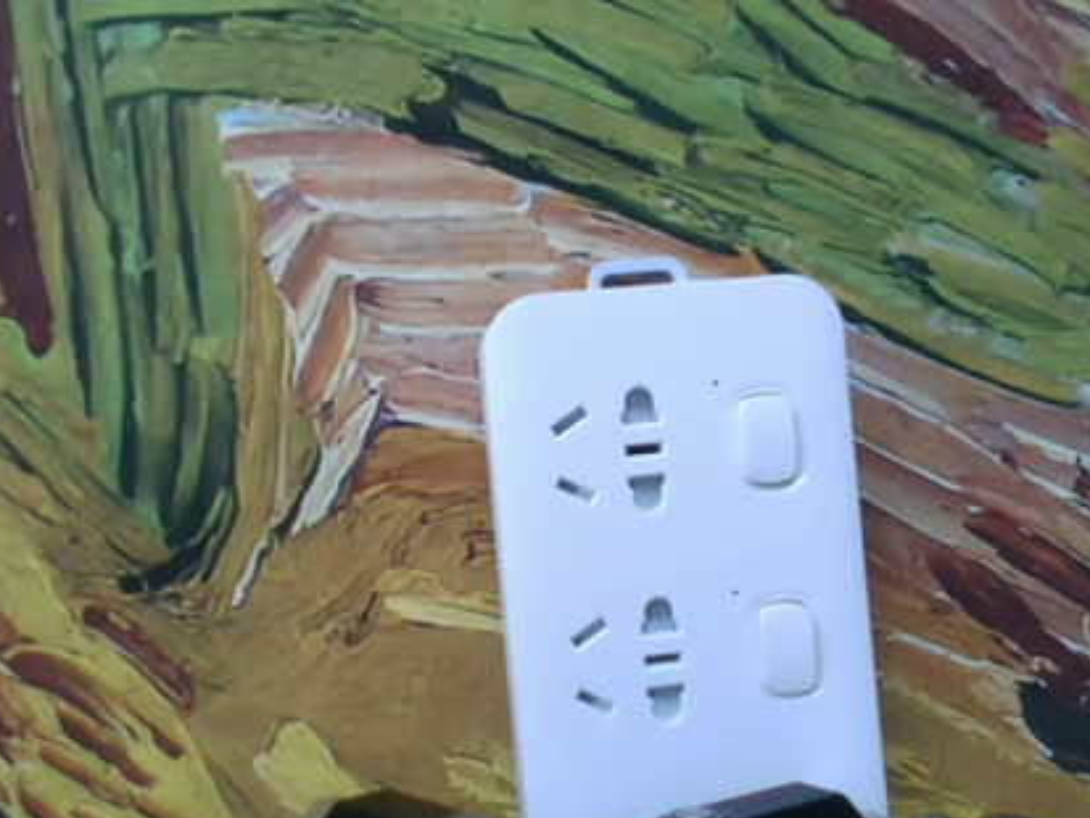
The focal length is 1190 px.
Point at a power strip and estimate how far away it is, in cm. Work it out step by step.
Location: (671, 439)
Endpoints: (500, 561), (858, 529)
Apparent size = √((858 - 500)² + (561 - 529)²) = 359 px
True size ≈ 7.1 cm
Depth = focal length · true size / apparent size = 1190 · 7.1 / 359 = 23.5 cm
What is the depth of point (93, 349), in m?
0.25
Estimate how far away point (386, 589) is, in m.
0.26
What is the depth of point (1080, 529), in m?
0.27
